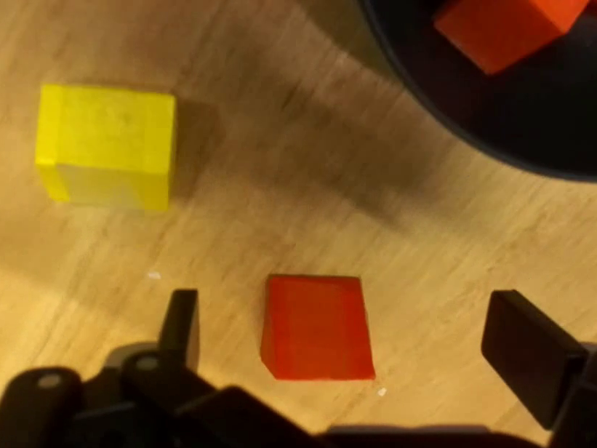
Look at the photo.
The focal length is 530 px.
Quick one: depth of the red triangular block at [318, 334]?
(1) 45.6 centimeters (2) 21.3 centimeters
2
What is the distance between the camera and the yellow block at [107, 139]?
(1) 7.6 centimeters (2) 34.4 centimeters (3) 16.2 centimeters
3
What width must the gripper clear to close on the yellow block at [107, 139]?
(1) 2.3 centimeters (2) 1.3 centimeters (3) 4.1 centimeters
3
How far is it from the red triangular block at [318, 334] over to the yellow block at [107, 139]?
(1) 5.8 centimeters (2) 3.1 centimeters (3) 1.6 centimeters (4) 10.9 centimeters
4
